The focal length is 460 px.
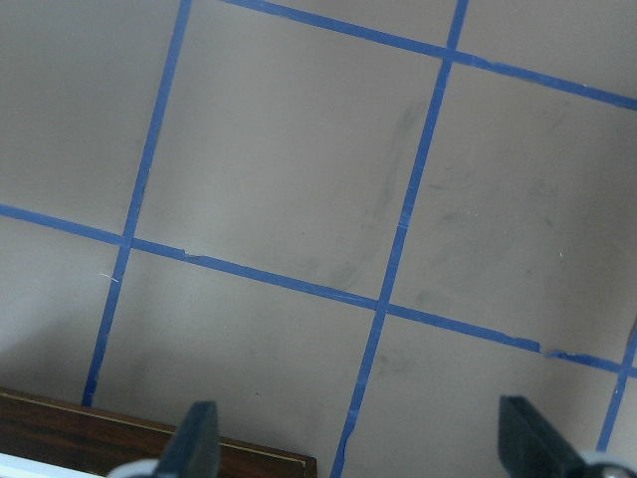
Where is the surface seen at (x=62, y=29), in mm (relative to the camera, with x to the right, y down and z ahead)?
(-240, -190, 419)

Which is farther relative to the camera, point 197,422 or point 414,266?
point 414,266

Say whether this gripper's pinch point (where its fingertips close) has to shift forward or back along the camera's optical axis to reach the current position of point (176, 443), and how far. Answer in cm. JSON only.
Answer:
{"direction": "back", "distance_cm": 4.2}

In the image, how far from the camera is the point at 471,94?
0.424 m

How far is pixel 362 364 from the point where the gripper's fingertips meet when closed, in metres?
0.282

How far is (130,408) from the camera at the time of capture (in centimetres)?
43.3

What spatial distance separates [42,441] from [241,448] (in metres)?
0.163

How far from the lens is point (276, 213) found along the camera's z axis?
0.428m

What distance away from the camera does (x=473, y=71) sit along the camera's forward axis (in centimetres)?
42.3

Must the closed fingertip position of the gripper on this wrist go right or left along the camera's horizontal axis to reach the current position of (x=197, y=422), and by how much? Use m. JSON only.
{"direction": "left", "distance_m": 0.046}

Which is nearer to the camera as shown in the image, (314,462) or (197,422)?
(197,422)

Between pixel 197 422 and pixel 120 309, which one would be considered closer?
pixel 197 422

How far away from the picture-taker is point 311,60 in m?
0.422

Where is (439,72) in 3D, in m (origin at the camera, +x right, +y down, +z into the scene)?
(0.106, -0.151, 0.423)

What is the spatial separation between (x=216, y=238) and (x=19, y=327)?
204 millimetres

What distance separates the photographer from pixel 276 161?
1.396 feet

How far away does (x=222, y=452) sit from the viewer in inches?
16.24

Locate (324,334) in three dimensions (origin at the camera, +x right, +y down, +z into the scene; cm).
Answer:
(0.1, 9.2, 43.2)

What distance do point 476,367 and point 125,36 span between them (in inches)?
17.62

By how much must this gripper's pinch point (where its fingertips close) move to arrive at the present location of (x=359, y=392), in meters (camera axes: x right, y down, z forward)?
(0.023, 0.088, 0.275)

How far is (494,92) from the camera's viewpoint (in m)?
0.424

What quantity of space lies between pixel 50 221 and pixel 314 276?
250 millimetres

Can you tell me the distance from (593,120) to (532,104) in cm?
5.9

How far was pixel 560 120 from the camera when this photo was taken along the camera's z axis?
42.6 cm
